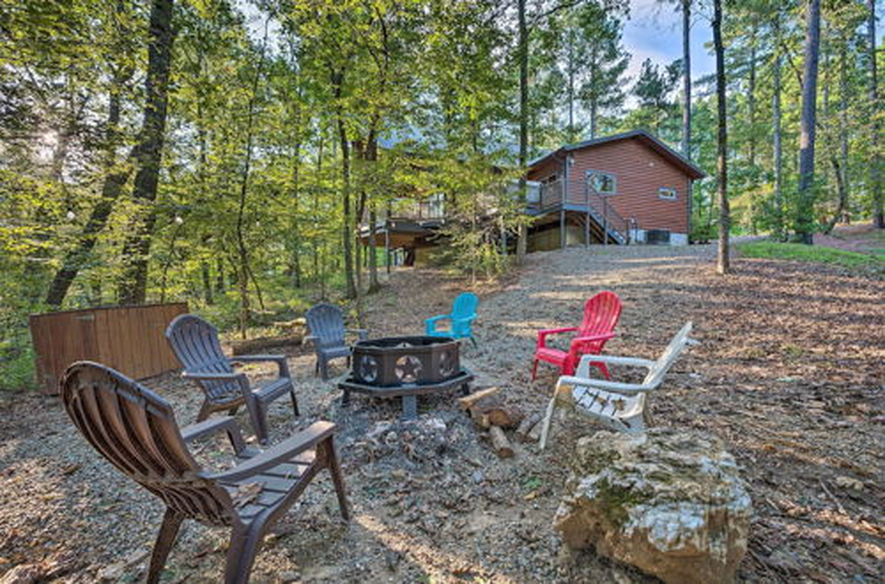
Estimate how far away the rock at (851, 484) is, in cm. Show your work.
Opposite edges: (834, 480), (864, 486)
True size ~ 16.7 cm
Size in pixels = sqrt((864 - 834)**2 + (486 - 480)**2) = 31 px
Focal length ~ 370 px
Distance = focal length * true size / size in pixels = 370 * 16.7 / 31 = 199.3 cm
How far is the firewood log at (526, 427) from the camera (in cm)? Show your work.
Opposite edges: (538, 413), (520, 442)
True size ~ 26.4 cm
Size in pixels = sqrt((538 - 520)**2 + (442 - 413)**2) = 34 px
Distance = focal length * true size / size in pixels = 370 * 26.4 / 34 = 287.3 cm
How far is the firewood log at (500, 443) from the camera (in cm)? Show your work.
Opposite edges: (491, 426), (509, 457)
True size ~ 26.3 cm
Size in pixels = sqrt((509 - 491)**2 + (457 - 426)**2) = 36 px
Distance = focal length * true size / size in pixels = 370 * 26.3 / 36 = 270.3 cm
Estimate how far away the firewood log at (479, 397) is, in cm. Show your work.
Opposite edges: (460, 405), (498, 388)
True size ~ 35.3 cm
Size in pixels = sqrt((498 - 460)**2 + (405 - 388)**2) = 42 px
Distance = focal length * true size / size in pixels = 370 * 35.3 / 42 = 311.0 cm
